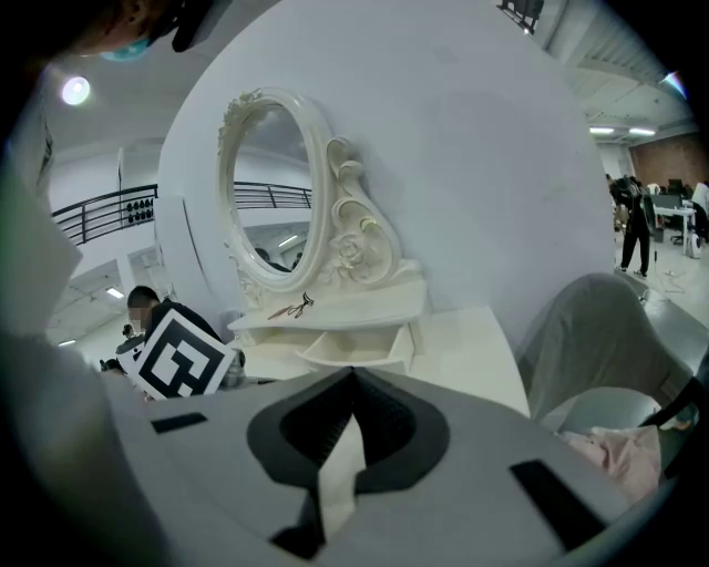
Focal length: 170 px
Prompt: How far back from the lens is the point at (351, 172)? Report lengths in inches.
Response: 12 inches

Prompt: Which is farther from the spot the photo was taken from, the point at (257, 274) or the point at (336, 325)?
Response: the point at (257, 274)

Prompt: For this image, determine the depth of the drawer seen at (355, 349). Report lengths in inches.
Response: 12 inches

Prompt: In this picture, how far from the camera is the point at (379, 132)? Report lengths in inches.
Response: 11 inches

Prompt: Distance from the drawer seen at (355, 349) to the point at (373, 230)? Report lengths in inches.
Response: 9 inches

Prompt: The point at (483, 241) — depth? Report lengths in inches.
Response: 10 inches

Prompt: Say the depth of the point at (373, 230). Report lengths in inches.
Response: 12 inches

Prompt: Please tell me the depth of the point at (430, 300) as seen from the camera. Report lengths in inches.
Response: 14 inches

